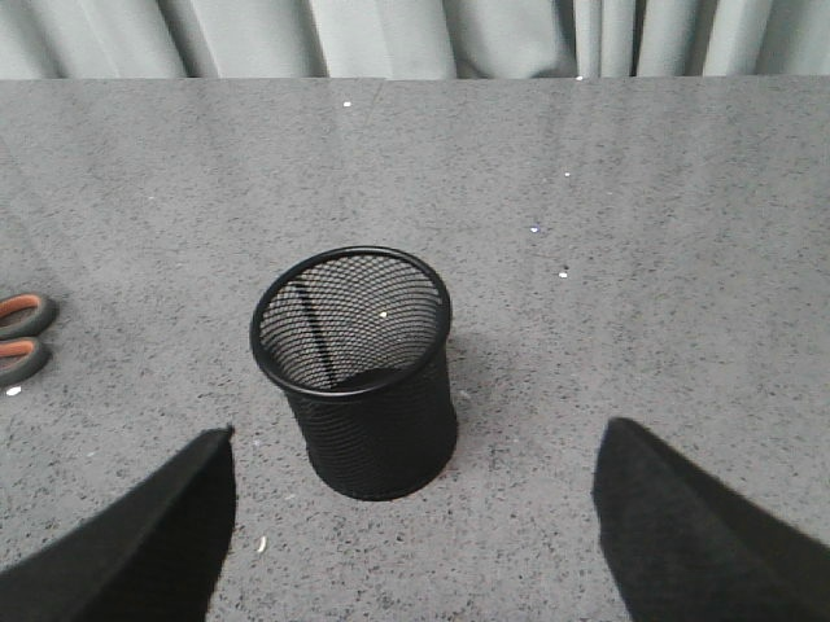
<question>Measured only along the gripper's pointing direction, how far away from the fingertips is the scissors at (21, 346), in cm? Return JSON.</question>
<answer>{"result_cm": 27.3}</answer>
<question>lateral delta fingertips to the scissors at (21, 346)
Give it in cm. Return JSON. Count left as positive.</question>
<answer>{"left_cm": 24.8}</answer>
